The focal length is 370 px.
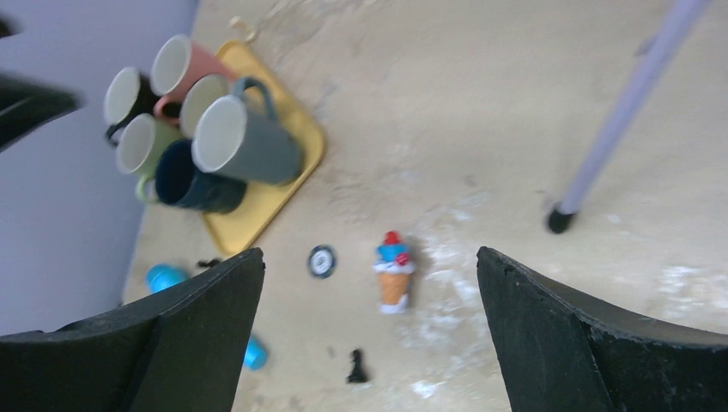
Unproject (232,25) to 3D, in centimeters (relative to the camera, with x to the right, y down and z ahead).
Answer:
(-20.8, -27.9, 55.4)

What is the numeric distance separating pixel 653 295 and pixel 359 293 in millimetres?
261

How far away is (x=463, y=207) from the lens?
1.202 feet

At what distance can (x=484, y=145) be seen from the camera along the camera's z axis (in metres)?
0.368

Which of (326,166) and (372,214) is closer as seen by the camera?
(372,214)

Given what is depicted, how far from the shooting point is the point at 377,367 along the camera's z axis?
14.93 inches

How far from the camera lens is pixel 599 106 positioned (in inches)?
12.71

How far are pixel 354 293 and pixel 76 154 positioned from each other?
0.528m

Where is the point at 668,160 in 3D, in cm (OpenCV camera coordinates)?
(23.6, -4.1, 29.2)

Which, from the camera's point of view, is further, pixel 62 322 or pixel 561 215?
pixel 62 322

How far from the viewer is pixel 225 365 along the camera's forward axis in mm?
111

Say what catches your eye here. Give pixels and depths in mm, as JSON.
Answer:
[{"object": "ice-cream toy", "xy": [393, 270], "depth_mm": 350}]

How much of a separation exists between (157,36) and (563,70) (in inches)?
27.27

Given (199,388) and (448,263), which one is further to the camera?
(448,263)

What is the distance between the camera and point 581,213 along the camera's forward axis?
0.315 m

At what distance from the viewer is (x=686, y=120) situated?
29.1 centimetres

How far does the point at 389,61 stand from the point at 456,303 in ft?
0.942

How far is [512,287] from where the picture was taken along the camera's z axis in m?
0.114
